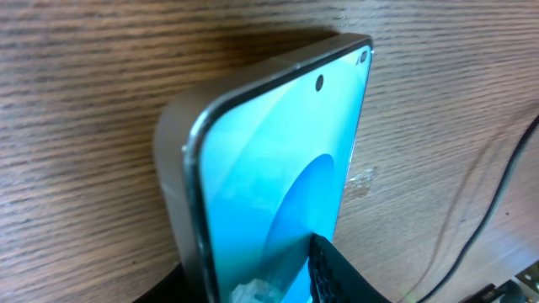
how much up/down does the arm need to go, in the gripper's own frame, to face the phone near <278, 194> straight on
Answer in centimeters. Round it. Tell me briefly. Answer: Just 3 centimeters up.
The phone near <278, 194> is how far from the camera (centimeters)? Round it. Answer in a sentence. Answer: It's about 7 centimeters away.
